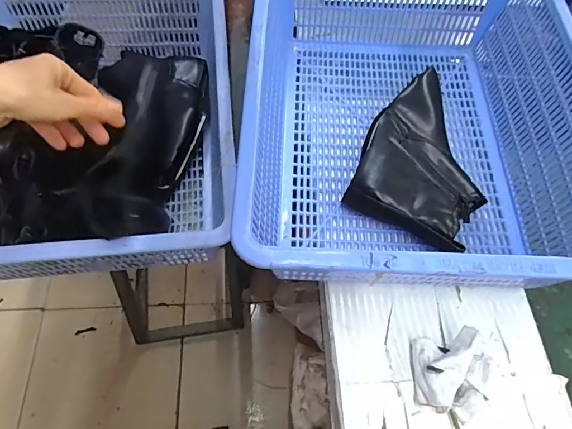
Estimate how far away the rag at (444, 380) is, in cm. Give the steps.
Endpoints: (463, 325), (463, 424)
Real size ≈ 9.8 cm
Size in pixels = 424 - 325 = 99 px
Focal length ≈ 410 px
Distance from the camera = focal length * real size / size in pixels = 410 * 9.8 / 99 = 40.6 cm
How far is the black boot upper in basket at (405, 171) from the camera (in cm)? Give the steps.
Endpoints: (434, 68), (366, 217)
Real size ≈ 21.0 cm
Size in pixels = sqrt((434 - 366)^2 + (217 - 68)^2) = 164 px
Distance from the camera = focal length * real size / size in pixels = 410 * 21.0 / 164 = 52.5 cm
